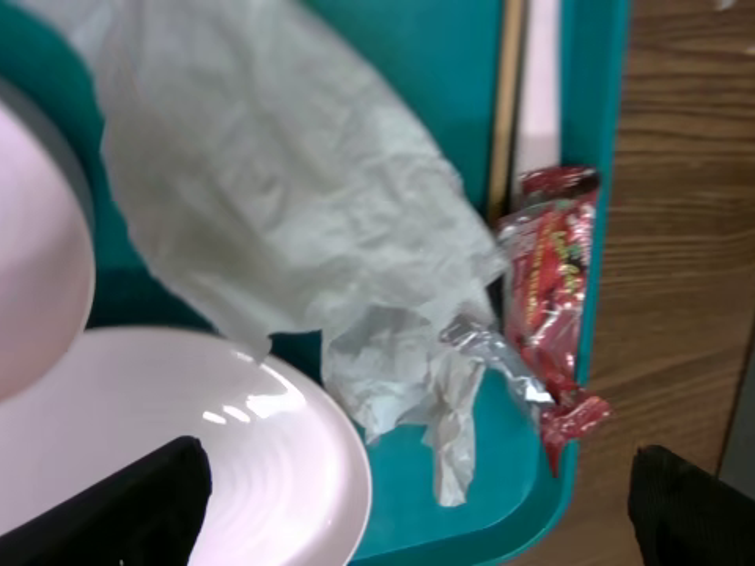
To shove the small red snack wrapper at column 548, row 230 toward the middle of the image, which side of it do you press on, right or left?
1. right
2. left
1. right
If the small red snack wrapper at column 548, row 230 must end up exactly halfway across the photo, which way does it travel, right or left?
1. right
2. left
2. left
